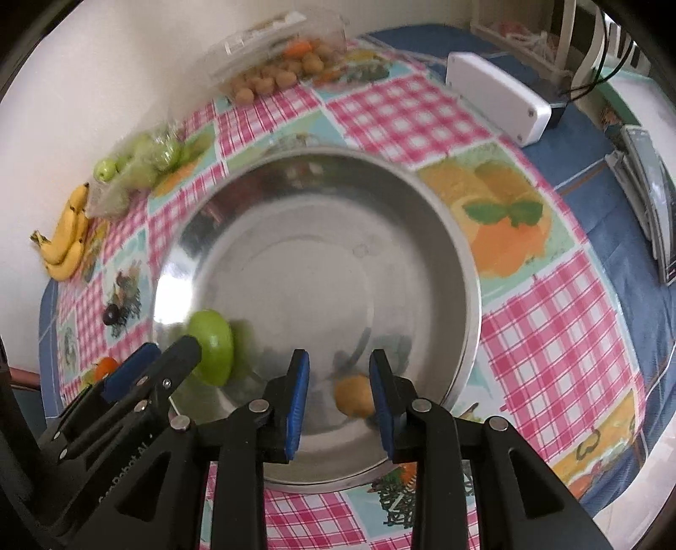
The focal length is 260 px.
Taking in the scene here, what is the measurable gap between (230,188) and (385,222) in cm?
12.4

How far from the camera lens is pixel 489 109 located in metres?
0.168

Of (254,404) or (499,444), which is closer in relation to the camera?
(499,444)

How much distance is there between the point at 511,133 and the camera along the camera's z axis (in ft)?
0.534

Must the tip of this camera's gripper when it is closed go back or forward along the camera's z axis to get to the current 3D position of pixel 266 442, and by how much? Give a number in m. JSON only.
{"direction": "back", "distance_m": 0.064}

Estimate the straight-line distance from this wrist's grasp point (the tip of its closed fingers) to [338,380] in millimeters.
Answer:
34

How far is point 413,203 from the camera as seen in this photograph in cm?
14.7

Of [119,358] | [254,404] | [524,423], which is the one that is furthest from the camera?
[119,358]

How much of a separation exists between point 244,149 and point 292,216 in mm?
114

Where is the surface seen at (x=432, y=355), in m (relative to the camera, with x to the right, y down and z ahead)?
(0.055, 0.037, 0.139)

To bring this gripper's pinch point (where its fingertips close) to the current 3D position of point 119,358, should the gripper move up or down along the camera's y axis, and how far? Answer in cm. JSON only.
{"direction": "down", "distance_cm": 4.2}

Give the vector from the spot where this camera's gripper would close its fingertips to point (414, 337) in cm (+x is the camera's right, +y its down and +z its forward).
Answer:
(4.6, -0.8, 2.1)

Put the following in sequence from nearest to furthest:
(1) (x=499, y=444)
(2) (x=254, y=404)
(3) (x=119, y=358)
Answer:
(1) (x=499, y=444) → (2) (x=254, y=404) → (3) (x=119, y=358)

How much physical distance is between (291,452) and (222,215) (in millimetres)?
187

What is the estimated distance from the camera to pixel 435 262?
144mm

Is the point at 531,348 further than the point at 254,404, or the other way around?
the point at 531,348

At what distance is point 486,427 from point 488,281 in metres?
0.111

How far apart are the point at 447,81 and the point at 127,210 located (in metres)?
0.441

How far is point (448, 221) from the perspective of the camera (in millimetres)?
131

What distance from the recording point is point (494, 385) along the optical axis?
0.432 feet

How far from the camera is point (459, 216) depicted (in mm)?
163

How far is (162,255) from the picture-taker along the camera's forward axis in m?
0.225

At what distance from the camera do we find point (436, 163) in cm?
17.7

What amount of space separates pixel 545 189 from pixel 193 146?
0.395 meters

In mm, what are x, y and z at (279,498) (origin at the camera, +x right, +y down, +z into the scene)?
(-42, 152, 142)

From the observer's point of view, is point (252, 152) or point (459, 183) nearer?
point (459, 183)

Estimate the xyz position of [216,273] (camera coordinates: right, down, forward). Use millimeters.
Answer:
(-99, -15, 198)
